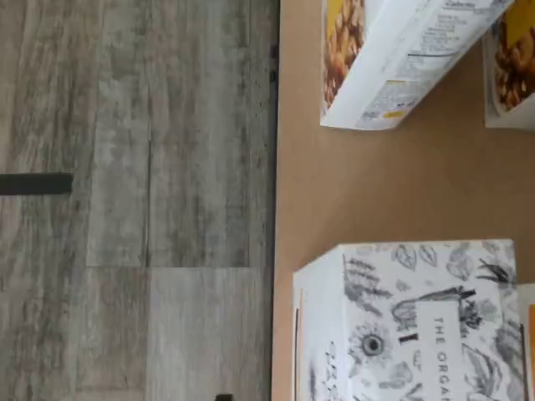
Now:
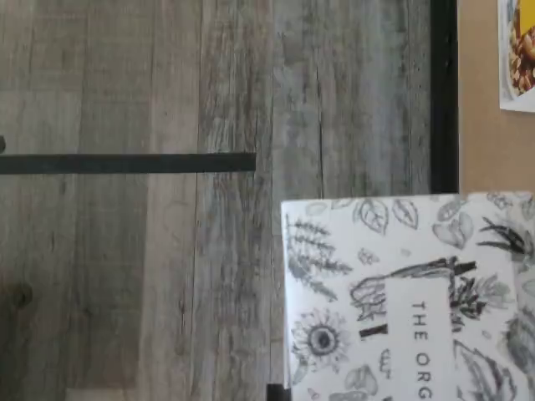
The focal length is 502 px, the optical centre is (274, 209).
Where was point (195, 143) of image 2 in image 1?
[4, 162]
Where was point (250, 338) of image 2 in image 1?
[52, 388]
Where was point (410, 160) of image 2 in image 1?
[248, 183]
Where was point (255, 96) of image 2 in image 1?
[76, 111]
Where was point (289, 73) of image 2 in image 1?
[117, 87]
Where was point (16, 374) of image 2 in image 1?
out of view
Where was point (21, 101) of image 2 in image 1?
out of view
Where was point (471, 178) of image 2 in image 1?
[287, 199]
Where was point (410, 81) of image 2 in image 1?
[251, 98]
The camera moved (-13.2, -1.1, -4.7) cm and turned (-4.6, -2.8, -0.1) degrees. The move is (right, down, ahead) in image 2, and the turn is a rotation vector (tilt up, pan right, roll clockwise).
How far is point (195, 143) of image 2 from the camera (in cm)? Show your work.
Match in image 1: (4, 162)
Lens distortion: small
With the camera's turn undone = (4, 162) rotated by (4.6, 2.8, 0.1) degrees = (32, 122)
Disparity in x = 32 - 195 = -163 px
Pixels from centre = 32 - 274 = -242 px
Depth = (focal length * move right - pixels from centre * move ahead) / disparity = (502 * (-13.2) - (-242) * (-4.7)) / (-163) = (-6626.4 - 1137.4) / (-163) = -7763.8 / (-163) = 47.6 cm
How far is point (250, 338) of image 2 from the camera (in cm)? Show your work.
Match in image 1: (52, 388)
Lens distortion: small
With the camera's turn undone = (52, 388) rotated by (4.6, 2.8, 0.1) degrees = (85, 340)
Disparity in x = 85 - 250 = -165 px
Pixels from centre = 85 - 274 = -189 px
Depth = (focal length * move right - pixels from centre * move ahead) / disparity = (502 * (-13.2) - (-189) * (-4.7)) / (-165) = (-6626.4 - 888.3) / (-165) = -7514.7 / (-165) = 45.5 cm
